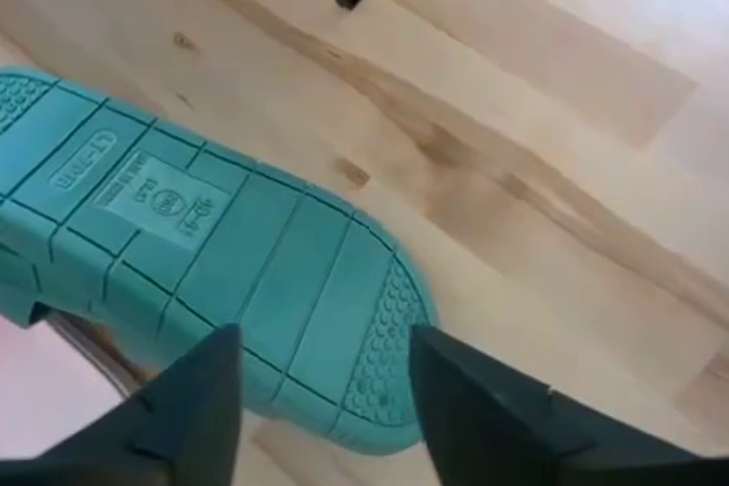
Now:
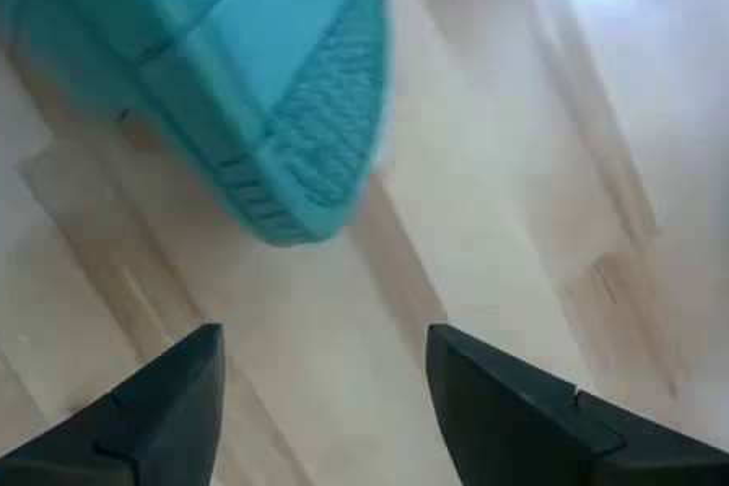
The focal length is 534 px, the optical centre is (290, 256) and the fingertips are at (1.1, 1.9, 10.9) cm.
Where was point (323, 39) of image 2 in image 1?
[367, 331]
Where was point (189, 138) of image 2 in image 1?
[305, 424]
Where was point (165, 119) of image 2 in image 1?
[291, 419]
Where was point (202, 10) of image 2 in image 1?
[285, 372]
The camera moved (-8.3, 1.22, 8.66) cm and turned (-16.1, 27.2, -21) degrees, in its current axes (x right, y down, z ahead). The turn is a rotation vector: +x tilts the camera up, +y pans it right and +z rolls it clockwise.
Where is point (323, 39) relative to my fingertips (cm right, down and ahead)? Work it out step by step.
Same point in image 1: (367, 331)
Lens distortion: small
With the camera's turn undone = (367, 331) rotated by (16.1, -27.2, 21) degrees = (105, 155)
Parallax in x = 105 - 323 = -218 px
Pixels from centre = 105 - 290 = -185 px
Depth = (focal length · move right - pixels from centre · move ahead) / parallax = (534 · (-8.3) - (-185) · 8.66) / (-218) = (-4432.2 - (-1602.1)) / (-218) = -2830.1 / (-218) = 13.0 cm
Right of the camera = (x - centre x) · depth / focal length = (323 - 290) · 13.0 / 534 = 0.8 cm
Down from the camera = (y - centre y) · depth / focal length = (39 - 256) · 13.0 / 534 = -5.3 cm
Offset = (right, down, depth) - fingertips = (0.8, -5.3, 13.0) - (1.1, 1.9, 10.9) = (-0.3, -7.2, 2.1) cm
If I closed now, would that point be between the fingertips? no
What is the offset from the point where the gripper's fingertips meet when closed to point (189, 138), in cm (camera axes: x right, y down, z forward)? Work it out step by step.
Same point in image 1: (305, 424)
Lens distortion: small
With the camera's turn undone = (305, 424) rotated by (16.1, -27.2, 21) degrees = (3, 224)
Parallax in x = 3 - 189 = -186 px
Pixels from centre = 3 - 290 = -287 px
Depth = (focal length · move right - pixels from centre · move ahead) / parallax = (534 · (-8.3) - (-287) · 8.66) / (-186) = (-4432.2 - (-2485.42)) / (-186) = -1946.78 / (-186) = 10.5 cm
Right of the camera = (x - centre x) · depth / focal length = (189 - 290) · 10.5 / 534 = -2.0 cm
Down from the camera = (y - centre y) · depth / focal length = (138 - 256) · 10.5 / 534 = -2.3 cm
Offset = (right, down, depth) - fingertips = (-2.0, -2.3, 10.5) - (1.1, 1.9, 10.9) = (-3.1, -4.2, -0.4) cm
If I closed now, would that point be between the fingertips? no
